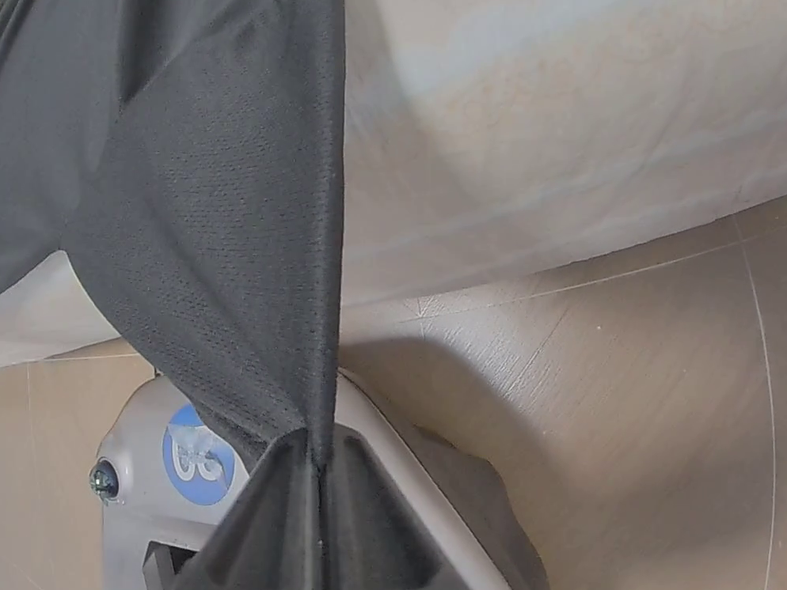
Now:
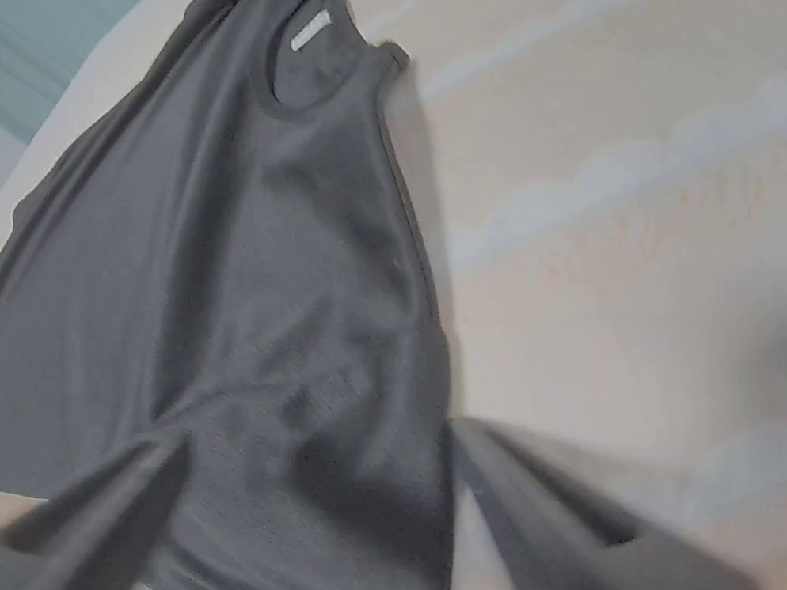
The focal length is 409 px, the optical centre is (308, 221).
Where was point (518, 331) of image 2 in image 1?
out of view
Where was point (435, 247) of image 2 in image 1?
out of view
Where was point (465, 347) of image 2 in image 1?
out of view
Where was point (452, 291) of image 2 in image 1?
out of view
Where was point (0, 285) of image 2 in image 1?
out of view
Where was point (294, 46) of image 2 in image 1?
out of view
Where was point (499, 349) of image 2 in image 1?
out of view
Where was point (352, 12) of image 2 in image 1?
out of view
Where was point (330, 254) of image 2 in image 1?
out of view
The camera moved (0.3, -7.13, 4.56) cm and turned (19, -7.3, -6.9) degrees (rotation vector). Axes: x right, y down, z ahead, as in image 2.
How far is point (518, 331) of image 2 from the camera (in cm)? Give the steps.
In image 1: out of view, so can't triangulate
Depth by eye: about 9.3 cm
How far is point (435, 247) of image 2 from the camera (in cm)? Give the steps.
In image 1: out of view, so can't triangulate
Depth by eye: about 12.0 cm
